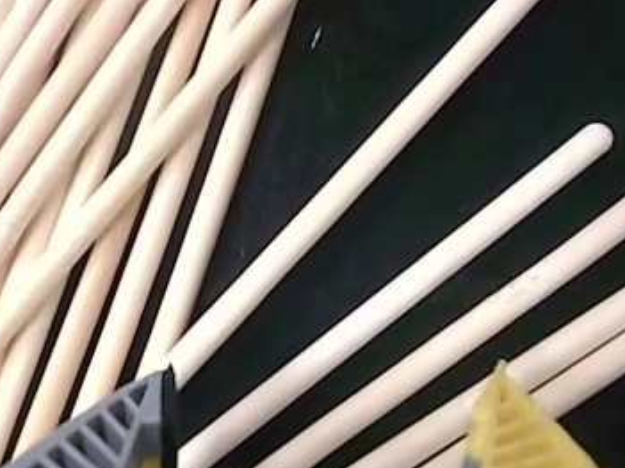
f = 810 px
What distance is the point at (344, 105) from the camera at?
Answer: 157 millimeters
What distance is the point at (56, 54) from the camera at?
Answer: 158 millimeters
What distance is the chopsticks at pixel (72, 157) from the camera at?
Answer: 152 millimeters
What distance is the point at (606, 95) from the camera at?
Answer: 156 millimeters
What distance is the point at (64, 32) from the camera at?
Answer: 158 millimeters
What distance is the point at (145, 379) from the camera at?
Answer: 119 millimeters
